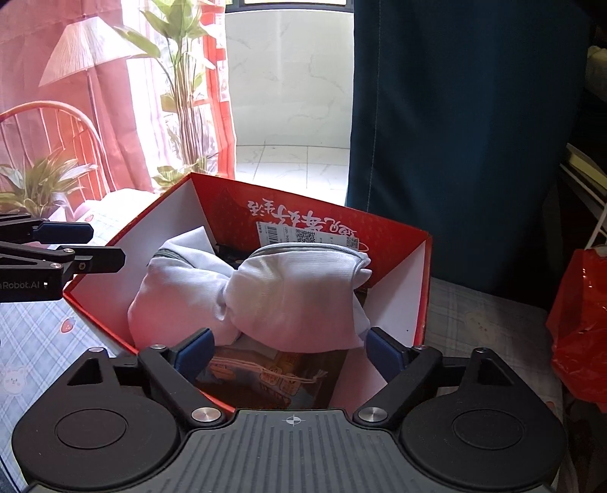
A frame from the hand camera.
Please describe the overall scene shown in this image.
An open red box with a white interior rests on a light checked tablecloth, containing white fabric items and a brownish package. A dark blue curtain hangs behind it, beside a view of a pale tiled area and a backdrop showing a lamp, a chair and plants. Black gripper parts are visible at the bottom and left edges, and a red plastic bag is at the right.

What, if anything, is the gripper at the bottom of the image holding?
It does not appear to be holding anything.

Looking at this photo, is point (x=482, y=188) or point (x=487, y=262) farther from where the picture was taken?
It's point (x=487, y=262).

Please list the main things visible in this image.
The image shows an open red box with white fabric items inside, a patterned tablecloth, a dark blue curtain, a red plastic bag, a picture of a pink room with plants, and black gripper parts.

